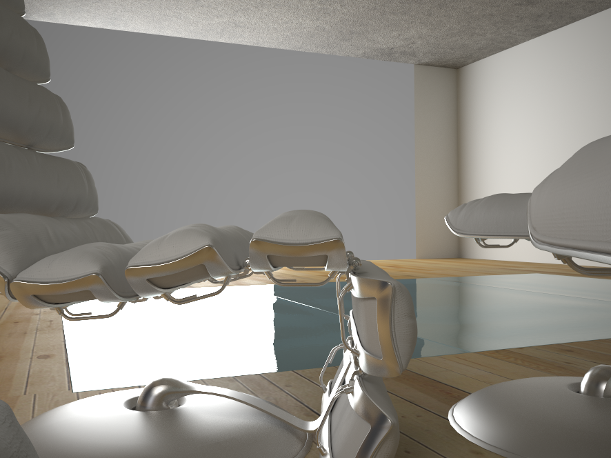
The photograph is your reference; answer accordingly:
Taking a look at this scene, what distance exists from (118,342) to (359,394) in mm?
1373

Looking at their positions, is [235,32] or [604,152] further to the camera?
[235,32]

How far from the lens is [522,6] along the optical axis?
5690 mm

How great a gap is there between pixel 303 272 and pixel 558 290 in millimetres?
2314

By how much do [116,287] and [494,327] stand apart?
1740 millimetres

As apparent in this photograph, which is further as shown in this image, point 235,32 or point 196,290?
point 235,32

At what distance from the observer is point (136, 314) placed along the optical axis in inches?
106

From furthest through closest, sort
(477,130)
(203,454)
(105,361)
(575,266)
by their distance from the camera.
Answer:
(477,130) > (105,361) > (203,454) > (575,266)

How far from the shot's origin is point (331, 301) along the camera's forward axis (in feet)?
10.4

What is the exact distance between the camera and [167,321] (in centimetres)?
247

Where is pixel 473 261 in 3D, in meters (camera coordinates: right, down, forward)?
(1.94, 0.37, 7.07)

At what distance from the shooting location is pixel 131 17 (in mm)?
5910

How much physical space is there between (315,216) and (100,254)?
307mm

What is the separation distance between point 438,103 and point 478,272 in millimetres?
3242

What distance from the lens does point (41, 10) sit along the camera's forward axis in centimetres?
571

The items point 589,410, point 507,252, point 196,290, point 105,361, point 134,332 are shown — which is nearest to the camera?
point 589,410

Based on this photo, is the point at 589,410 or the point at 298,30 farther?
the point at 298,30

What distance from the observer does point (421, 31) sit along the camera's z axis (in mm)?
6385

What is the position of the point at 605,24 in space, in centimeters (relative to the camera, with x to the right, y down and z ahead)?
(286, -195, 580)

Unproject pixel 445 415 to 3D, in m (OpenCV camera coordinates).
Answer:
(0.27, 0.37, 1.21)

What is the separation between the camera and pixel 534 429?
101cm

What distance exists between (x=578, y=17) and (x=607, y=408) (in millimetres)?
5920

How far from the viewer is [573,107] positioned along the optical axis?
616 cm
